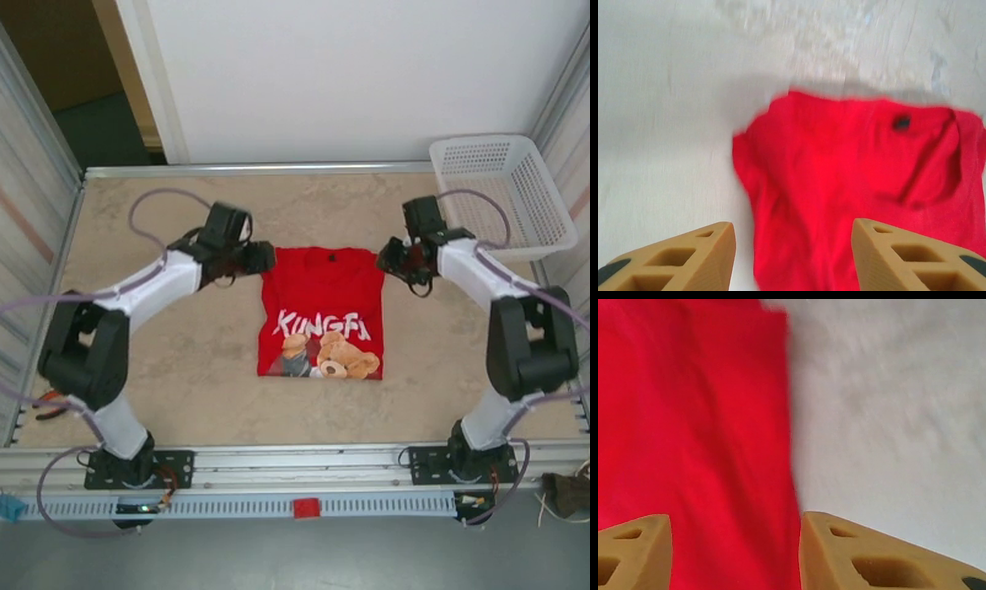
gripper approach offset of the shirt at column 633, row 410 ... 7.7 centimeters.
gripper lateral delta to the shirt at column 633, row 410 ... Left 4.4 centimeters.
